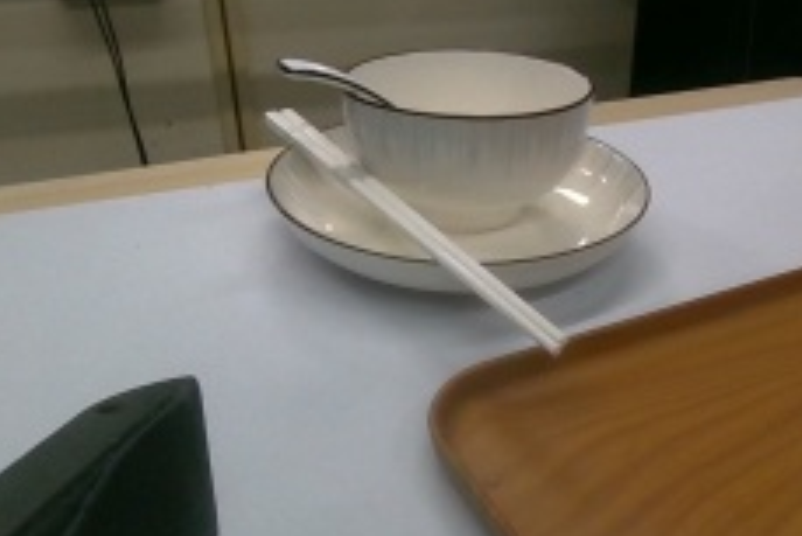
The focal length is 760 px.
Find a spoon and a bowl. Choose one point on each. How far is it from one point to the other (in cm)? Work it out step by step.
Spoon: at (302, 68), depth ≈ 30.9 cm
Bowl: at (471, 145), depth ≈ 31.1 cm
Gap across the image ≈ 7.5 cm
Depth gap = 31.1 − 30.9 = 0.2 cm
Total distance = √(gap across the image² + depth gap²) = √(7.5² + 0.2²) = 7.5 cm
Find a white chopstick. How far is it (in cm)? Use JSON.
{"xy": [285, 120], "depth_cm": 39.6}
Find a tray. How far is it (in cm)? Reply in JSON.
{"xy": [684, 464], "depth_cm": 24.4}
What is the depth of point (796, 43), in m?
1.33
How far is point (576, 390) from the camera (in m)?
0.27
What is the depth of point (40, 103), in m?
1.29
